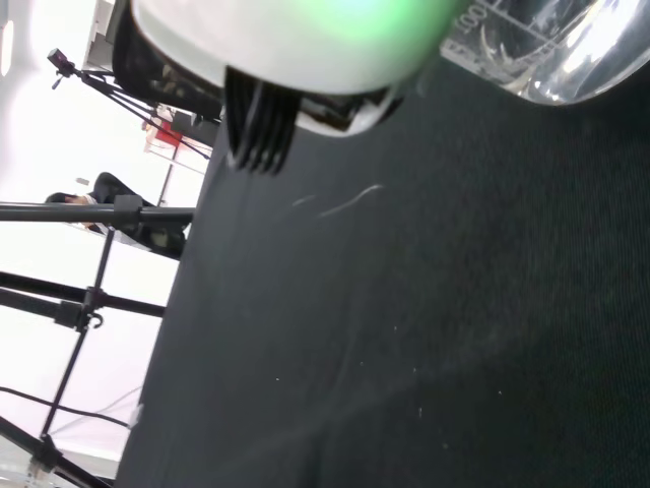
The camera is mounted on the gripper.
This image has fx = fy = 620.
How far into the scene is point [59, 59], counting from the camera?
A) 1957.1 cm
B) 608.9 cm
C) 1091.6 cm
D) 339.6 cm

D

Tell me the distance from the camera to point [324, 436].
A) 21.3 cm
B) 10.4 cm

A

Could you estimate how far point [481, 48] is from the camera?
A) 13.8 cm
B) 8.0 cm

A

Find the distance between point [481, 48] and point [59, 59].
A) 84.4 cm
B) 176.9 cm
C) 370.9 cm

C

Point [543, 394] and point [93, 381]: which of them is farther from the lens?
A) point [543, 394]
B) point [93, 381]

B

